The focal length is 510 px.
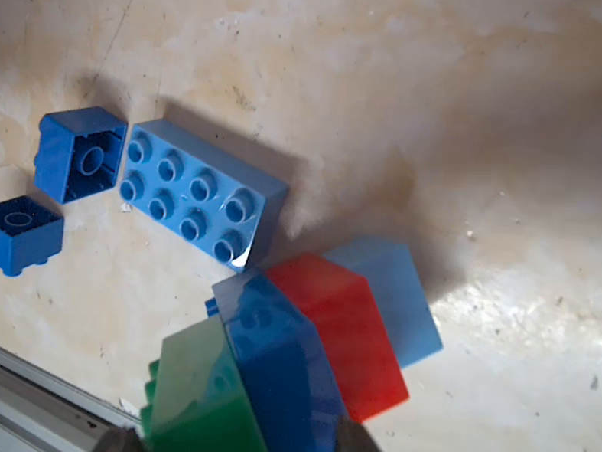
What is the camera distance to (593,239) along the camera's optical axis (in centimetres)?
16.3

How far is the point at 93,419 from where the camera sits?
294 mm

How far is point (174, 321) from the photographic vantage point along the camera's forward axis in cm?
24.0

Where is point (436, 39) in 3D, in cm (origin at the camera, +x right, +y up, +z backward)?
(4.1, 5.5, -16.4)

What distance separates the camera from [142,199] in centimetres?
20.1

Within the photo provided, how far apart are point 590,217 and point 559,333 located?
0.035 meters

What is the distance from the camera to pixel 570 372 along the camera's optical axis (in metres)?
0.177

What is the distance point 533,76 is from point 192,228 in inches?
4.81

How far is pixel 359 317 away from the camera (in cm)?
14.6

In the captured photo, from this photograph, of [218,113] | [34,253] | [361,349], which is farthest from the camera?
[34,253]

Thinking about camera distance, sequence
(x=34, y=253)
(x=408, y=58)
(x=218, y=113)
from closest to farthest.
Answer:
(x=408, y=58) → (x=218, y=113) → (x=34, y=253)

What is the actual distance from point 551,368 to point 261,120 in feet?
0.401

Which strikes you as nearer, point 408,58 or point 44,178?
point 408,58

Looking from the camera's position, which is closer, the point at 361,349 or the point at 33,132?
the point at 361,349

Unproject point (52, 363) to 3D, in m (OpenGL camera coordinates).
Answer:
(-0.145, -0.074, -0.287)

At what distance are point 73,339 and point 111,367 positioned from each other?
29 millimetres

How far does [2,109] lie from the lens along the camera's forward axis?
0.834 feet

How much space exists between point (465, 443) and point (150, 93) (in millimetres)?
173

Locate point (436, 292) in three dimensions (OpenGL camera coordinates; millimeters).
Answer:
(44, -20, -186)

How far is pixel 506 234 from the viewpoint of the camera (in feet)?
0.565

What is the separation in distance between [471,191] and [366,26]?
6.0cm

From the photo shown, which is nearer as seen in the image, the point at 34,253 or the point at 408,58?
the point at 408,58

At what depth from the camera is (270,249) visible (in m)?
0.209
